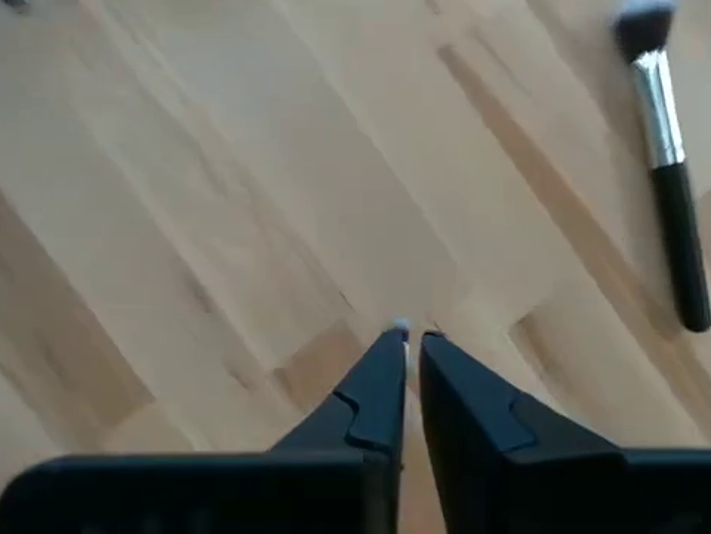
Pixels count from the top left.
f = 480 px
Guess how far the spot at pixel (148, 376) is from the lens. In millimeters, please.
Approx. 196 mm.
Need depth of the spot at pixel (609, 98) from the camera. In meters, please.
Approx. 0.195 m.
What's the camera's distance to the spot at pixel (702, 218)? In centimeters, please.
Approx. 19.6 cm.
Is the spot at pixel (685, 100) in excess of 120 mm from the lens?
Yes.
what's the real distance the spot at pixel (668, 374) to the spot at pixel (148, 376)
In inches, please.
Approx. 8.5 in.
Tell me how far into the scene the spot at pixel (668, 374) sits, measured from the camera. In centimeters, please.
Approx. 19.7 cm.
